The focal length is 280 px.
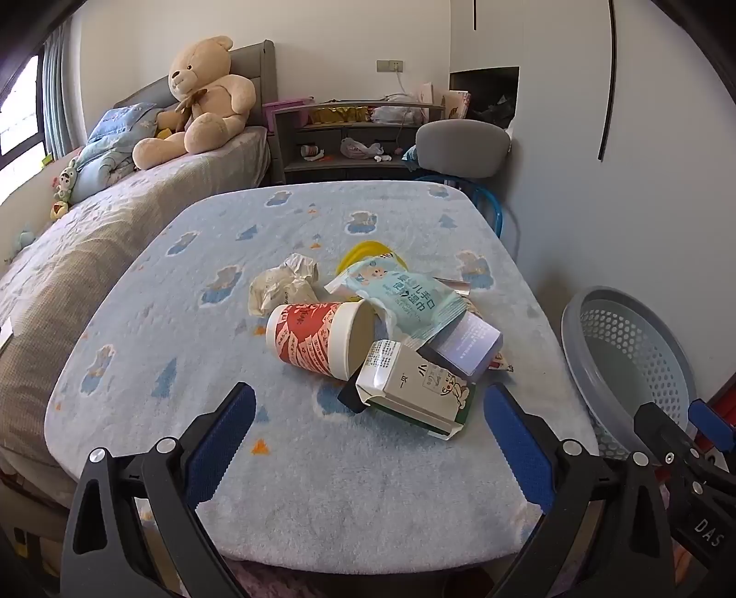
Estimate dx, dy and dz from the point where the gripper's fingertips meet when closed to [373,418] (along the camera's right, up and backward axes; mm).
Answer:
(4, -51, -91)

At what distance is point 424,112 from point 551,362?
1.595m

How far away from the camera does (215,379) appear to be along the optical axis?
24.5 cm

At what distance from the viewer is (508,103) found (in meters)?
1.099

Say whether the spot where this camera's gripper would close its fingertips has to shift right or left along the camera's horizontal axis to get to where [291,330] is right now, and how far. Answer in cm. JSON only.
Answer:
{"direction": "left", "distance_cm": 6.2}

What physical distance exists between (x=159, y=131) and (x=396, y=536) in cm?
208.2

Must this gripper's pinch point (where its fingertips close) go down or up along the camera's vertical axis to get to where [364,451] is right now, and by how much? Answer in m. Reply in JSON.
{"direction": "down", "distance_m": 0.071}

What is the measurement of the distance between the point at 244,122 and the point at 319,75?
642 millimetres

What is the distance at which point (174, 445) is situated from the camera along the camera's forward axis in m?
0.063

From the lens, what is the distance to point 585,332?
344mm

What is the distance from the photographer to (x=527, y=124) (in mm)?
685

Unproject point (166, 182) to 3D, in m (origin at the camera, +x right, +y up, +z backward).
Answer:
(-0.633, 0.410, -0.643)

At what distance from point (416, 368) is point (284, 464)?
126mm

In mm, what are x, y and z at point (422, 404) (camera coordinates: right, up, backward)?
(38, -64, -191)

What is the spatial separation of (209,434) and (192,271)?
0.392 meters

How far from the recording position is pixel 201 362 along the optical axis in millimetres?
258

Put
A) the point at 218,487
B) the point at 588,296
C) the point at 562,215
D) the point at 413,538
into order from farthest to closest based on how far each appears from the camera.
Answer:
1. the point at 562,215
2. the point at 588,296
3. the point at 218,487
4. the point at 413,538

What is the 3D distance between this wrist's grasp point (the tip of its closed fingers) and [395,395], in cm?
6.0

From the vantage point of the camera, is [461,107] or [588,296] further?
[461,107]

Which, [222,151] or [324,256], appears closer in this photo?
[324,256]

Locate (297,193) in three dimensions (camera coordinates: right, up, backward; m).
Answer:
(-0.159, 0.266, -0.572)

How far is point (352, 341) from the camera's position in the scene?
20.4cm

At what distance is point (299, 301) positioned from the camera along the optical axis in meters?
0.295

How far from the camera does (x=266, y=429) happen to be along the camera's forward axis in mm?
212

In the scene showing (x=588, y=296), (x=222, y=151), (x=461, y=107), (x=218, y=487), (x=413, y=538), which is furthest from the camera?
(x=461, y=107)

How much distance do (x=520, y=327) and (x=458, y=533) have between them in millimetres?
226

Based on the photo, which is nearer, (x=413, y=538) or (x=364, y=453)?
(x=413, y=538)
